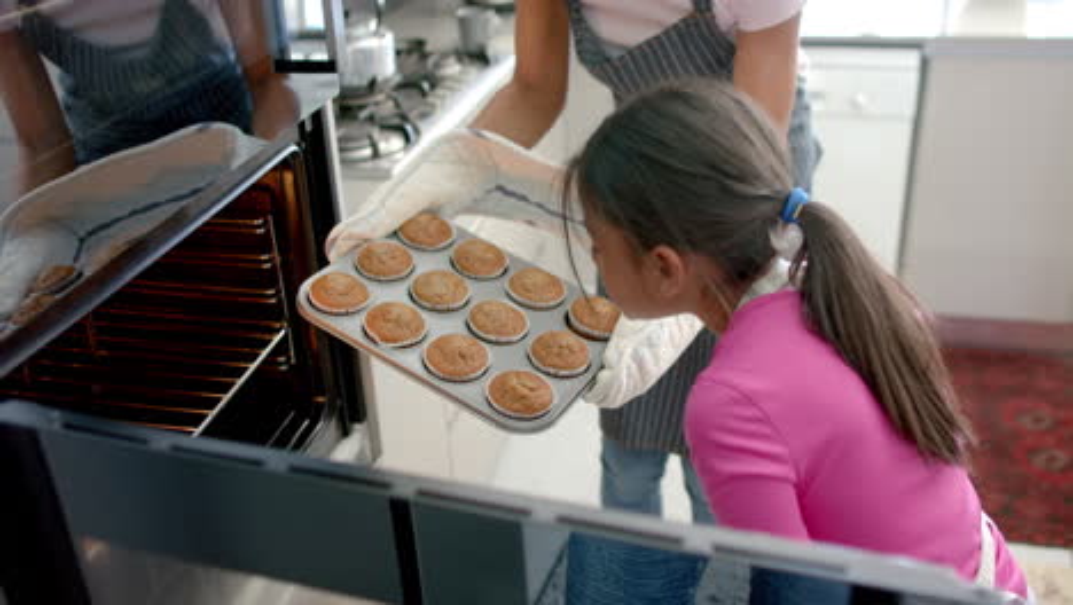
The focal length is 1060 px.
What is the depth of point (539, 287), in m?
1.421
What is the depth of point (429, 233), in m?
1.459
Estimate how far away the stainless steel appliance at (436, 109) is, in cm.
204.5
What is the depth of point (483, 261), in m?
1.454
